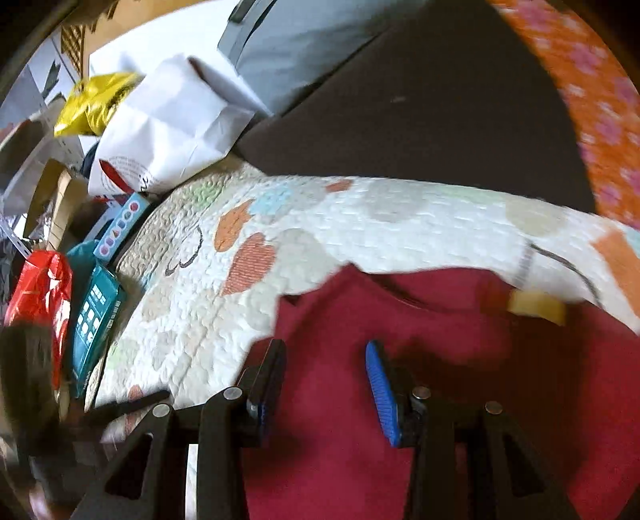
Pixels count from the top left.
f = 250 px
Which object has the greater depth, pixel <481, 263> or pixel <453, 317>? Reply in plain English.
Of pixel <481, 263> and pixel <453, 317>, the one sitting further away is pixel <481, 263>.

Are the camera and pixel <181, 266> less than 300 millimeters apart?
no

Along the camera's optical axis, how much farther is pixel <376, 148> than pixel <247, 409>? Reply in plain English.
Subtracting the depth of pixel <247, 409> from that of pixel <376, 148> gives 218 millimeters.

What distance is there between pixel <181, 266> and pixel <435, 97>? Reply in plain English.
The direct distance between pixel <181, 266> and pixel <435, 97> works out to 465 millimeters.

